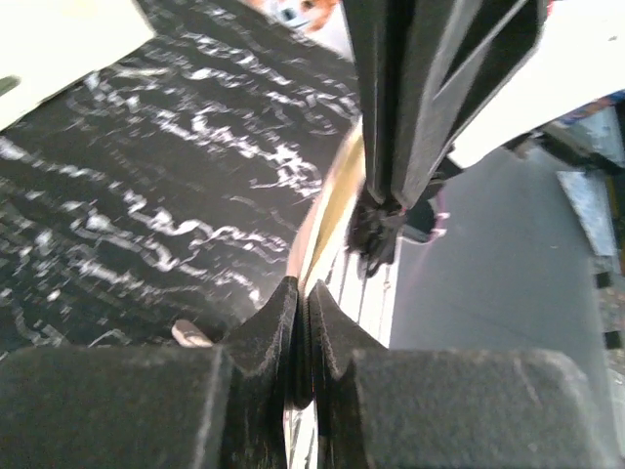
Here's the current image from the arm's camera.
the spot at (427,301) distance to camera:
20 in
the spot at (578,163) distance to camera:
32 in
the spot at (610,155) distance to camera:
32 in
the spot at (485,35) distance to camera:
5 in
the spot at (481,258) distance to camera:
23 in
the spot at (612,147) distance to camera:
33 in
